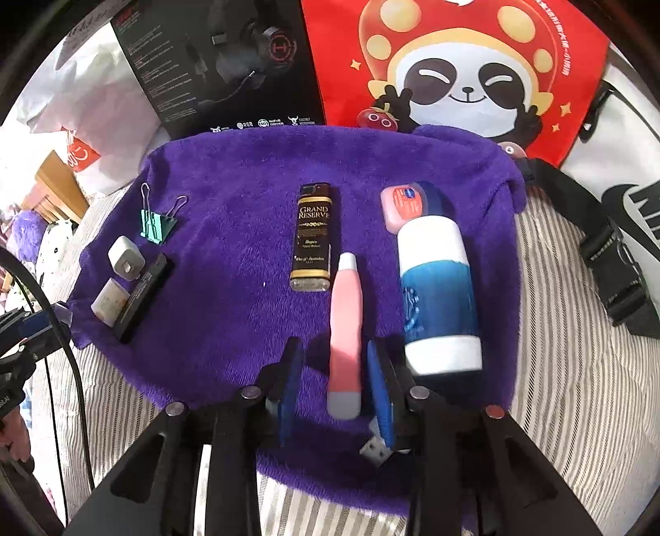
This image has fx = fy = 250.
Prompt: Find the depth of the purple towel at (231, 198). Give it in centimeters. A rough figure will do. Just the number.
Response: 19

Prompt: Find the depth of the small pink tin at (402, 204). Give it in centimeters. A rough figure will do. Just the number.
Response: 14

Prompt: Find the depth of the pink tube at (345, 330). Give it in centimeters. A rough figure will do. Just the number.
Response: 12

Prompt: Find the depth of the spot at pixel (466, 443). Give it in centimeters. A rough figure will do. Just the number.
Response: 6

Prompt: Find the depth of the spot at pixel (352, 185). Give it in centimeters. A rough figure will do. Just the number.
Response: 17

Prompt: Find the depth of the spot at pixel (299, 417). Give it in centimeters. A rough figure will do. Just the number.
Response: 12

